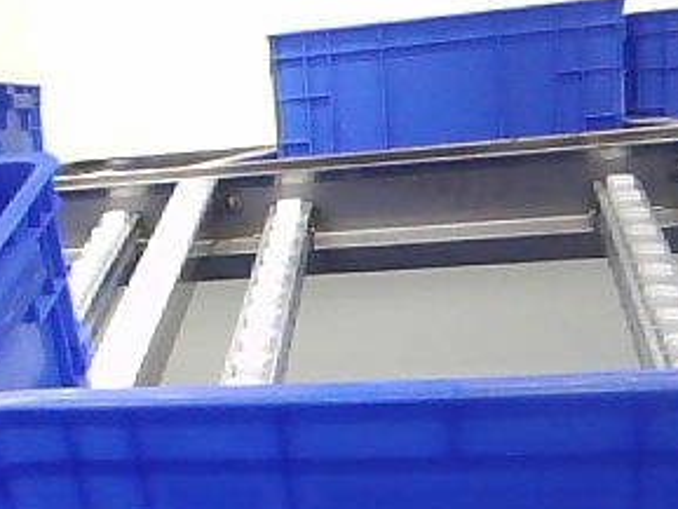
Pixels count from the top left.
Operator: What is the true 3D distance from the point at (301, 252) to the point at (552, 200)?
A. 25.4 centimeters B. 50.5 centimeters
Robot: A
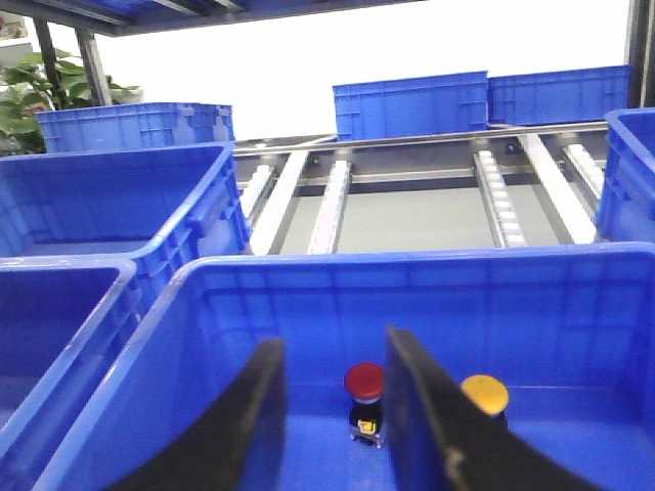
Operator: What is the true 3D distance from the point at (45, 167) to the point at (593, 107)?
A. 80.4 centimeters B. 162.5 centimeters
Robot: B
